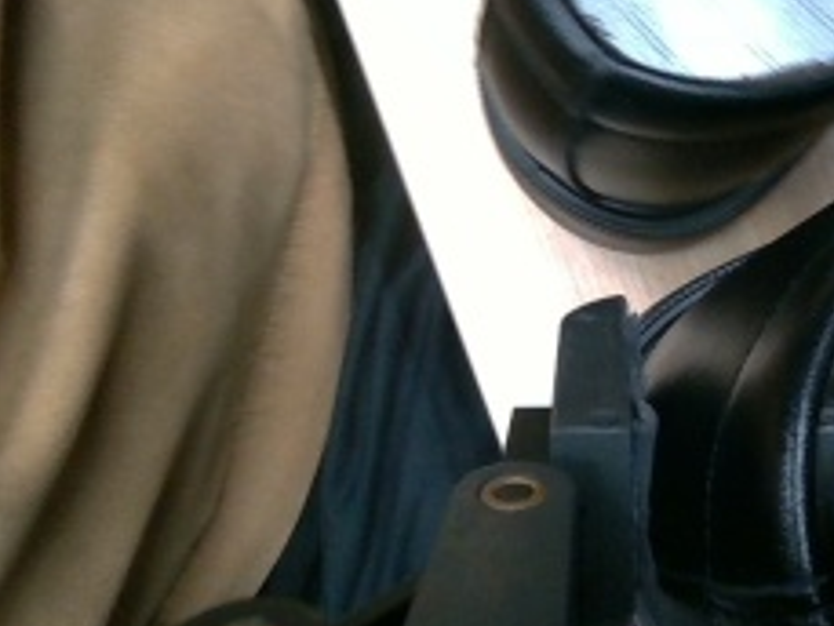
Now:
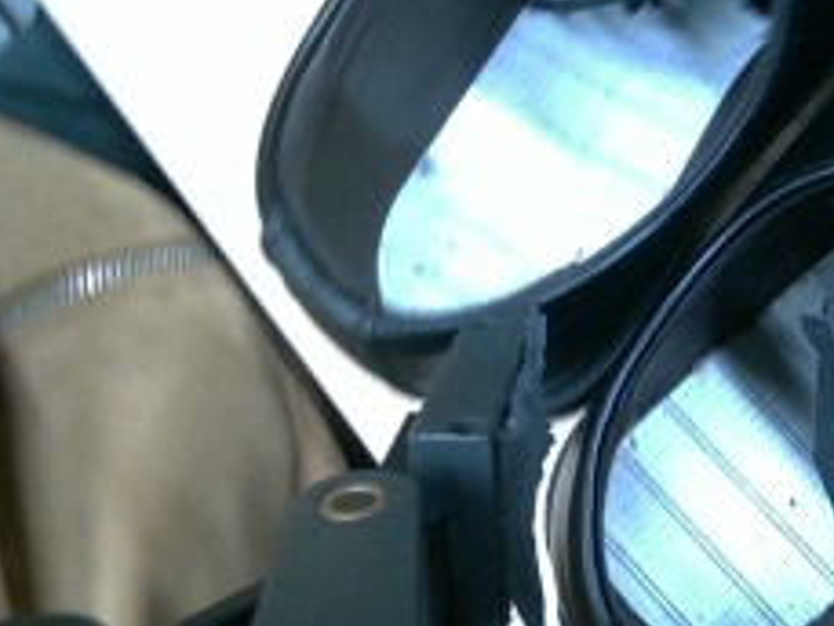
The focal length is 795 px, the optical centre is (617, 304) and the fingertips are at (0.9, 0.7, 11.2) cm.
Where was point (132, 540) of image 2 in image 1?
[130, 178]
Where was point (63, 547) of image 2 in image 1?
[57, 162]
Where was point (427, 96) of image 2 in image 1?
out of view
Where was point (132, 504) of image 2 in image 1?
[138, 141]
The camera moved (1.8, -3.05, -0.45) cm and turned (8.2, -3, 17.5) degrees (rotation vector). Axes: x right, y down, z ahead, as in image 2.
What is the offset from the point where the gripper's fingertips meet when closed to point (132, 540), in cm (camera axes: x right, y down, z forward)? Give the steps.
In image 1: (130, 178)
Lens distortion: small
Without the rotation = (130, 178) rotated by (-8.2, 3, -17.5) degrees = (187, 434)
Parallax in y = 434 - 540 = -106 px
Pixels from centre = 434 - 304 = 130 px
Depth = (focal length * move down - pixels from centre * move ahead) / parallax = (795 * (-3.05) - 130 * (-0.45)) / (-106) = (-2424.75 - (-58.5)) / (-106) = -2366.25 / (-106) = 22.3 cm
Right of the camera ~ -13.8 cm
Down from the camera ~ 6.7 cm
From the fingertips = (right, down, depth) - fingertips = (-13.8, 6.7, 22.3) - (0.9, 0.7, 11.2) = (-14.7, 6.0, 11.1) cm
Is that point where the fingertips would close? no
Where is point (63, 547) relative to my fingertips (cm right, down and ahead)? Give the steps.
In image 1: (57, 162)
Lens distortion: small
Without the rotation = (57, 162) rotated by (-8.2, 3, -17.5) degrees = (118, 440)
Parallax in y = 440 - 547 = -107 px
Pixels from centre = 440 - 304 = 136 px
Depth = (focal length * move down - pixels from centre * move ahead) / parallax = (795 * (-3.05) - 136 * (-0.45)) / (-107) = (-2424.75 - (-61.2)) / (-107) = -2363.55 / (-107) = 22.1 cm
Right of the camera ~ -15.6 cm
Down from the camera ~ 6.8 cm
From the fingertips = (right, down, depth) - fingertips = (-15.6, 6.8, 22.1) - (0.9, 0.7, 11.2) = (-16.5, 6.1, 10.9) cm
Is that point where the fingertips would close? no
